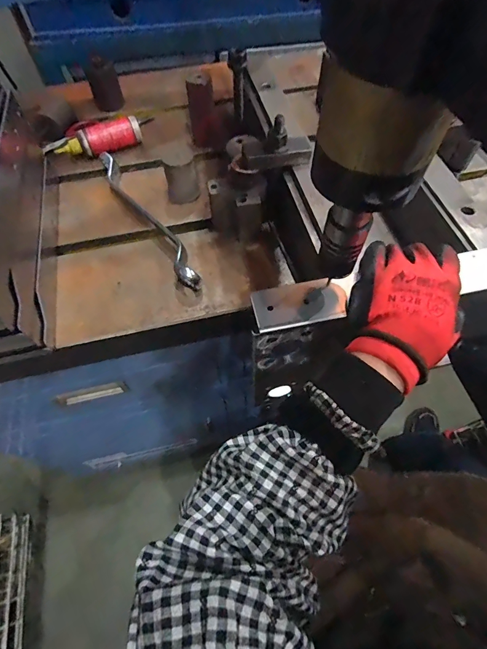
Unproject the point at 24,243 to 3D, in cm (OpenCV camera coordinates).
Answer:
(-25.0, -9.2, 39.5)

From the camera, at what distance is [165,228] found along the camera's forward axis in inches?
17.53

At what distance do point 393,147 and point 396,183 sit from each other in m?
0.024

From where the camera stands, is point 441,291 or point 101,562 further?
point 101,562

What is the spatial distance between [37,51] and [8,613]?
141.3 cm

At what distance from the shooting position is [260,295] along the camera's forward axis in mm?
325

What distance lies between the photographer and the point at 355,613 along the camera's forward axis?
345mm

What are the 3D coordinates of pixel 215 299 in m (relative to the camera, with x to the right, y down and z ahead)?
(-0.034, -0.030, 0.422)

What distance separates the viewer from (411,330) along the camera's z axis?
0.274 meters

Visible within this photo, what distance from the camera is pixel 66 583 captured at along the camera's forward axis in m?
0.892

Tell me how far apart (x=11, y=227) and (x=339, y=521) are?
43.1 centimetres

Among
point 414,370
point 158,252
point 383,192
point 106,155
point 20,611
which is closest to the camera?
point 383,192

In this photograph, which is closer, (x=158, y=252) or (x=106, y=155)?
(x=158, y=252)

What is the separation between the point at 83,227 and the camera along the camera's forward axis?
494 mm

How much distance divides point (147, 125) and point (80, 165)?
0.143m

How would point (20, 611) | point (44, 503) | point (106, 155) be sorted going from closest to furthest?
point (106, 155)
point (20, 611)
point (44, 503)

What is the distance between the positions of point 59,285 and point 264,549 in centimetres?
38.7

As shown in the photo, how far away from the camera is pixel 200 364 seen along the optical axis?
53.6 cm

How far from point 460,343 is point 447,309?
0.094m

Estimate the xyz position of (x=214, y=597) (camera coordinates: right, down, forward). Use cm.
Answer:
(-1.5, 14.4, 18.2)

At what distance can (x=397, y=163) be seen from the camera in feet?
0.612

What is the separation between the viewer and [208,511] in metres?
0.234

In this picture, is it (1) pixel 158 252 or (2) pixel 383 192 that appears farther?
(1) pixel 158 252
